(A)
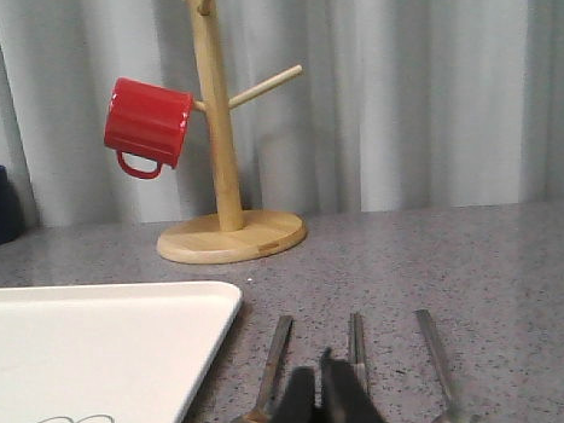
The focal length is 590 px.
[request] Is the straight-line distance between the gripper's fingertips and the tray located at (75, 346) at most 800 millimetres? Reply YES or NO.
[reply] YES
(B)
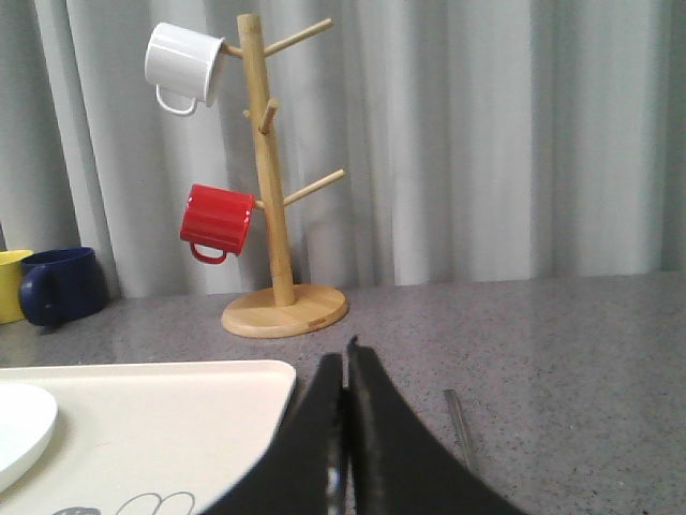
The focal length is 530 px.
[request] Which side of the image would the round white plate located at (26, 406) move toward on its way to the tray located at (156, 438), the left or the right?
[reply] right
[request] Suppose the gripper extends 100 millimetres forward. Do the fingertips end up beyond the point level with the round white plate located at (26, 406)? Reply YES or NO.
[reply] NO
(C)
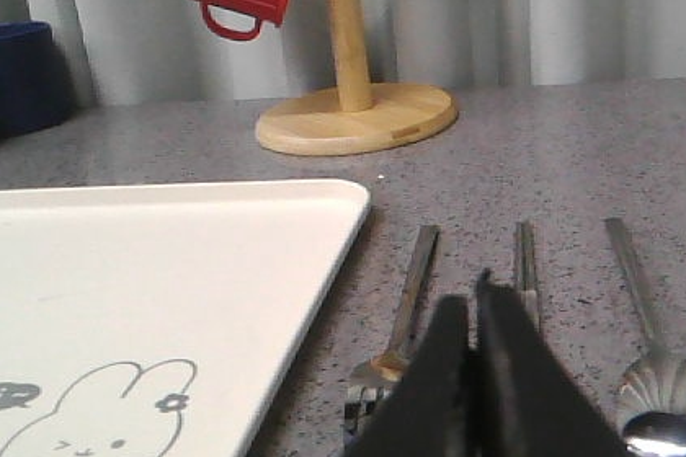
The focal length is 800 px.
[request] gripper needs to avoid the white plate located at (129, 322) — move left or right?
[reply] right
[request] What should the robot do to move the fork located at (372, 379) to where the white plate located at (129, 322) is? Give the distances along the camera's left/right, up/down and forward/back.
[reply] 114 millimetres left, 2 millimetres up, 76 millimetres forward
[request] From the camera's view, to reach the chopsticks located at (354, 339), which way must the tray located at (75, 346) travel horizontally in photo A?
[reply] right
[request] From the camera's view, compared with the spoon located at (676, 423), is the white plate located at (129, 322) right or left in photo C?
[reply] left
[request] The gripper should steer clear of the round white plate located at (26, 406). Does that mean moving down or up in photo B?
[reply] up
